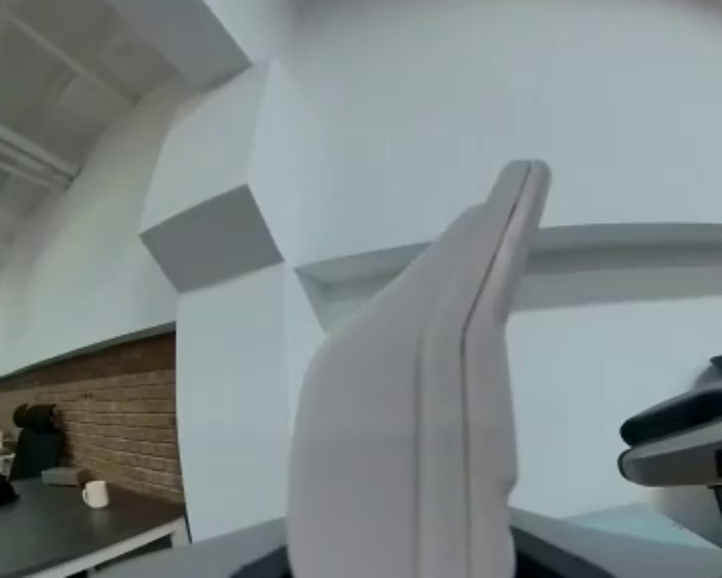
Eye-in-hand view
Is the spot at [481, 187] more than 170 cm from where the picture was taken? no
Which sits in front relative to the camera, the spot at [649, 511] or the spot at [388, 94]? the spot at [649, 511]
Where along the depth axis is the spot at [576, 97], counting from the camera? 67.8 cm
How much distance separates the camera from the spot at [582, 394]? 58.4 cm
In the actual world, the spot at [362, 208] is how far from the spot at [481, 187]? 29.6 cm
